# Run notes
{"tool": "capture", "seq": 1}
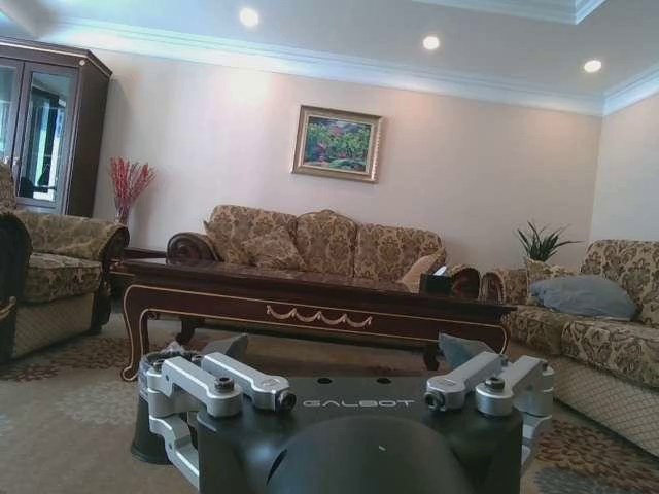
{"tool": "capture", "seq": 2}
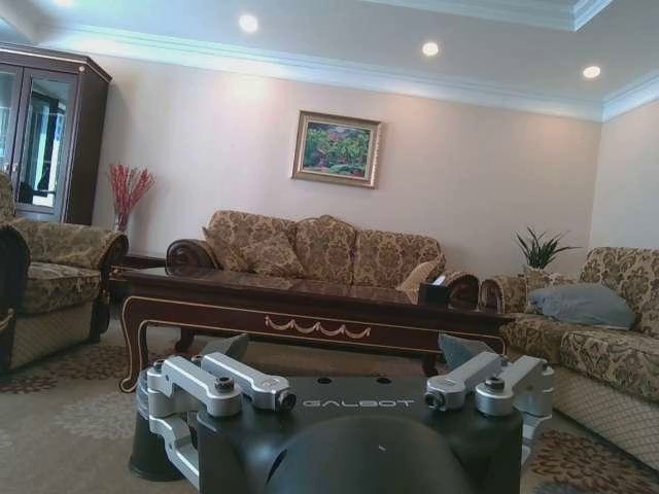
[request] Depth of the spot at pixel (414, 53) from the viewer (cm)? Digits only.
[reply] 351
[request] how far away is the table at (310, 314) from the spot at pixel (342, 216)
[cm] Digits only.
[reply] 220
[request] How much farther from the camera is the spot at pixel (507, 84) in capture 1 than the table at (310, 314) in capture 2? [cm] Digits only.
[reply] 218
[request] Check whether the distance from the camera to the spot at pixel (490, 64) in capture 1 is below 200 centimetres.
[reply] No.
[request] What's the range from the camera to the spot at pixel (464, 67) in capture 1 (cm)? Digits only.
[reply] 374
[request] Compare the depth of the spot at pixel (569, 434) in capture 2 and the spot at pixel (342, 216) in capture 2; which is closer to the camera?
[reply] spot at pixel (569, 434) in capture 2
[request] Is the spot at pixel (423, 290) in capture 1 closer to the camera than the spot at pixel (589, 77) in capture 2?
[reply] Yes.
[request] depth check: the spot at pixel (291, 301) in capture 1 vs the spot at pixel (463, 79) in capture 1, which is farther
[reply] spot at pixel (463, 79) in capture 1
